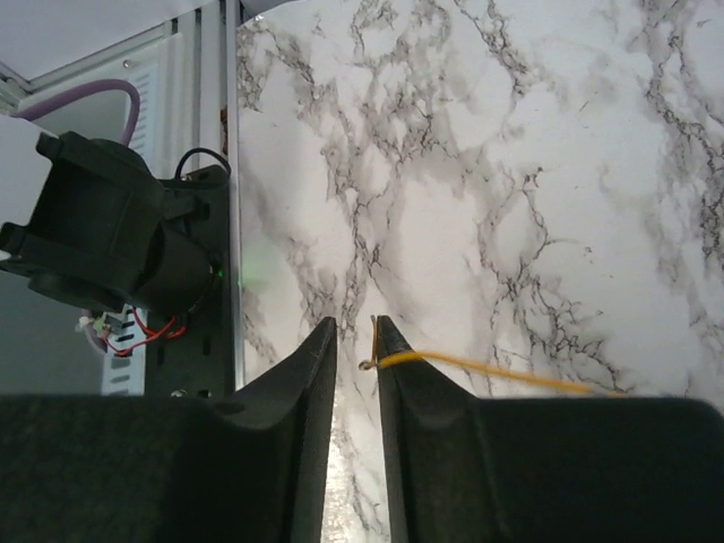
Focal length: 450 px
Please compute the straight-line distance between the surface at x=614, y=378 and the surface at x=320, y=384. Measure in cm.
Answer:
20
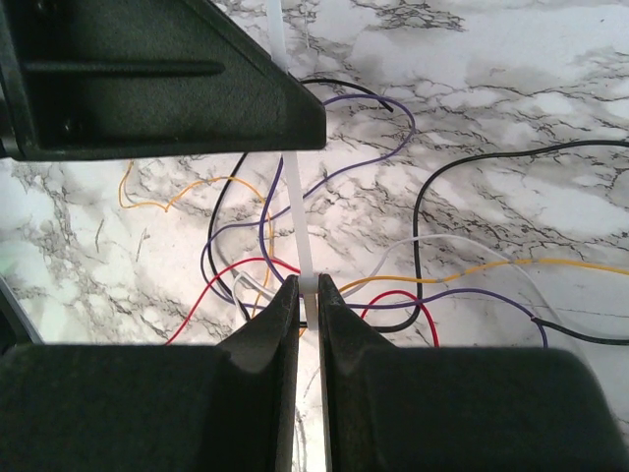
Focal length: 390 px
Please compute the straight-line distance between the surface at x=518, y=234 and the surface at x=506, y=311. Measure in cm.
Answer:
4
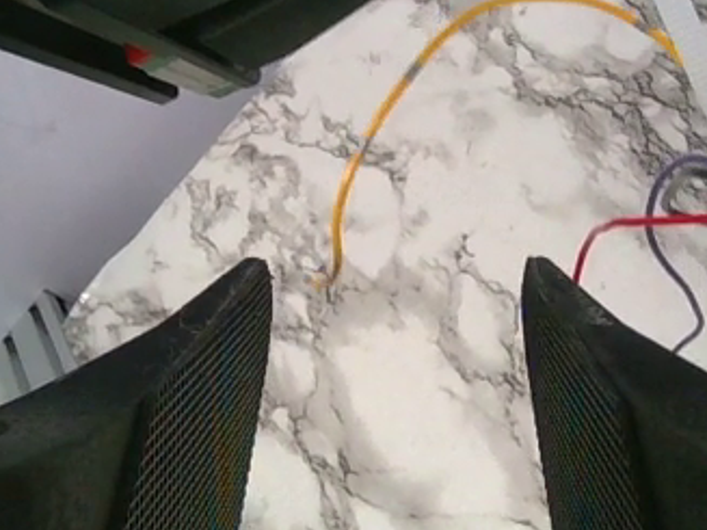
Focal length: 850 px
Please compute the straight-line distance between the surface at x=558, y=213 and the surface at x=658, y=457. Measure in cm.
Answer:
34
